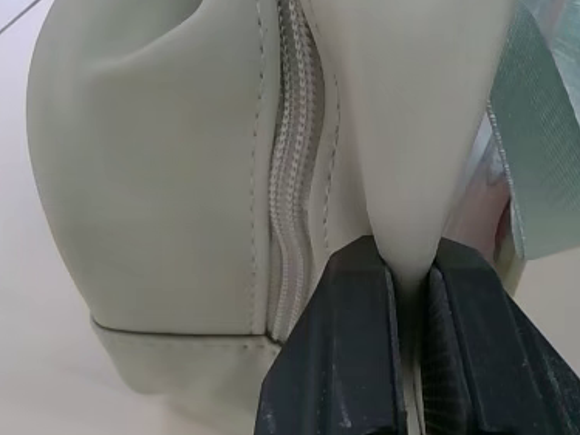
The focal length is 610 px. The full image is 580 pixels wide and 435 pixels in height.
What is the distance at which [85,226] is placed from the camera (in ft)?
0.403

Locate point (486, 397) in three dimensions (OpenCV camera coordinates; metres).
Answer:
(0.020, 0.019, 0.061)

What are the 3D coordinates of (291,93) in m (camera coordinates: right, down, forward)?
(0.000, -0.020, 0.100)

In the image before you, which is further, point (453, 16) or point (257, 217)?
point (257, 217)

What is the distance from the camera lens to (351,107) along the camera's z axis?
89mm

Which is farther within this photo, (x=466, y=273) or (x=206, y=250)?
(x=206, y=250)

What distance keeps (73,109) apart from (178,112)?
0.069 feet

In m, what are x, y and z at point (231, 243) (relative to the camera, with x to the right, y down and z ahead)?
(-0.011, 0.005, 0.119)

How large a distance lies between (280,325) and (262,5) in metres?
0.064

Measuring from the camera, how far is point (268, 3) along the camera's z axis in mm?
96

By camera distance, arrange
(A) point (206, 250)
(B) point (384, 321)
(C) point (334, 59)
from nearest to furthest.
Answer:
(B) point (384, 321)
(C) point (334, 59)
(A) point (206, 250)

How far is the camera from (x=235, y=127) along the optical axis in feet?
0.350

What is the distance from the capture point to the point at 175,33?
10.4cm

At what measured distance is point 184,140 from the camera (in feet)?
0.363

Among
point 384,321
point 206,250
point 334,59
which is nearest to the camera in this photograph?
point 384,321

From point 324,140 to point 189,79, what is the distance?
0.025 metres

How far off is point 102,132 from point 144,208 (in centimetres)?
1.6

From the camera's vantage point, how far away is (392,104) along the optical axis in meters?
0.084

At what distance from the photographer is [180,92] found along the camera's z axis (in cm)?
10.6

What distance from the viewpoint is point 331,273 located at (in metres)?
0.080

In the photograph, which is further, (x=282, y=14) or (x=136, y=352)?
(x=136, y=352)

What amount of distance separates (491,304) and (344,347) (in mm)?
19
